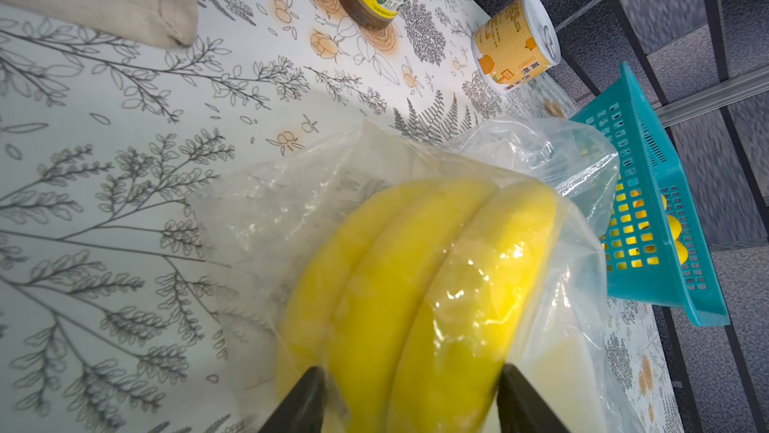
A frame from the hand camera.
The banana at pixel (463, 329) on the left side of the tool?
No
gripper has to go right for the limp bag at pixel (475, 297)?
Yes
